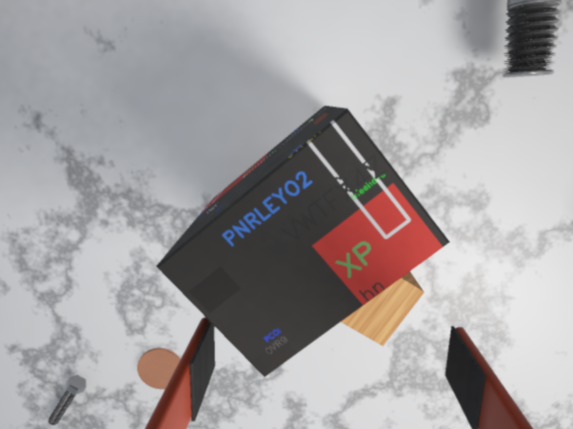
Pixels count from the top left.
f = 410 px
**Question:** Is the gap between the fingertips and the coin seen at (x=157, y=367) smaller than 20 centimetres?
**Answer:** yes

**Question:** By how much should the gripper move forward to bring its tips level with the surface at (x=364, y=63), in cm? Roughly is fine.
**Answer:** 8 centimetres

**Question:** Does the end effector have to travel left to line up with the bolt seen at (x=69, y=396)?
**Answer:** yes

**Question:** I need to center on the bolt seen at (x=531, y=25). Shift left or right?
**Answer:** right

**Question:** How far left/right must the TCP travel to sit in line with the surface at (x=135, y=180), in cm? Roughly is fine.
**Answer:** 10 centimetres left

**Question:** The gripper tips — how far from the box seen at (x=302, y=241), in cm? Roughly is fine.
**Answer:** 5 centimetres

